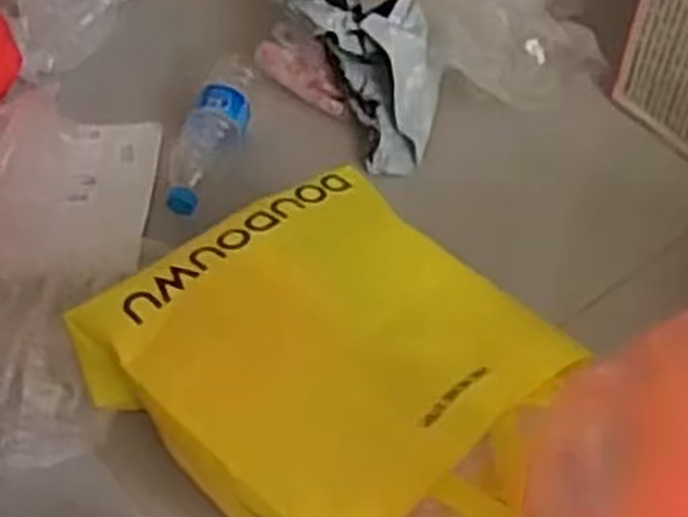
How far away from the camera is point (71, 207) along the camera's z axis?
1054mm

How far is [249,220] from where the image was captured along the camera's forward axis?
860mm

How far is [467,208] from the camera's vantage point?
1.49 m

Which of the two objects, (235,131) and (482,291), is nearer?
(482,291)

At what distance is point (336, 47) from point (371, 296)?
398mm

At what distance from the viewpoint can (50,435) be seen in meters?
0.90

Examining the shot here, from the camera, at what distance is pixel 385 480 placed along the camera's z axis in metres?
0.69

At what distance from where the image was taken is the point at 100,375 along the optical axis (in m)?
0.84

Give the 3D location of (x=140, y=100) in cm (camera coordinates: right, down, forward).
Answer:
(-27.0, -20.7, 132.3)

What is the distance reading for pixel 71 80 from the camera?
4.093 ft

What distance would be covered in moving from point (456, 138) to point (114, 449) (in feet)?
2.47

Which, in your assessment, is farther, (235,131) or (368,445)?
(235,131)

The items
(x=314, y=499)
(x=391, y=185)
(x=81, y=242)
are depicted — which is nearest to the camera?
(x=314, y=499)

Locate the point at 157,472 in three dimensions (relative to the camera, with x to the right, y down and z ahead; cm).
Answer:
(-17.0, 19.4, 87.8)

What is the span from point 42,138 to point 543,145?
73.2cm

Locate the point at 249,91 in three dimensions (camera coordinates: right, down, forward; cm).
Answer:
(-10.6, -18.6, 113.1)

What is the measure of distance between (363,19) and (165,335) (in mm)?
471

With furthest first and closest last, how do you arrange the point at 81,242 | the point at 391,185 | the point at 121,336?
the point at 391,185 > the point at 81,242 > the point at 121,336

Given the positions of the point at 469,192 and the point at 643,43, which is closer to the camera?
the point at 643,43

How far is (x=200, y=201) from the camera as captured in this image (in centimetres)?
106.7

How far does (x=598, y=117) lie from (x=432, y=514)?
76.5 cm

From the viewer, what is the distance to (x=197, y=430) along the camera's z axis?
0.74m

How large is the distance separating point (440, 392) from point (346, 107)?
0.48 m
